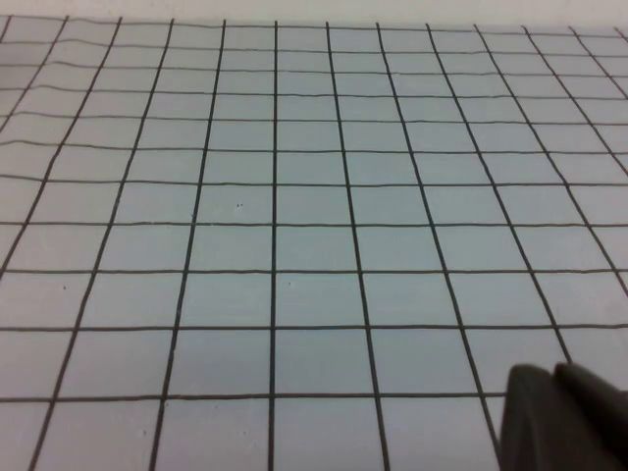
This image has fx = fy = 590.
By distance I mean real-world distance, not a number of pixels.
Calculate the distance from pixel (340, 396) to pixel (98, 391).
4.4 inches
Pixel (414, 292) or pixel (311, 379): which one is farther away from the camera?
pixel (414, 292)
What's the distance from my viewpoint to pixel (58, 392)?
10.6 inches
Estimate how far from the lens pixel (340, 396) is.
10.9 inches
Find out if pixel (398, 339) is farther than 9 inches from the camera
(Y/N)
Y
How far is pixel (295, 318) from where the picture was taken?
12.1 inches
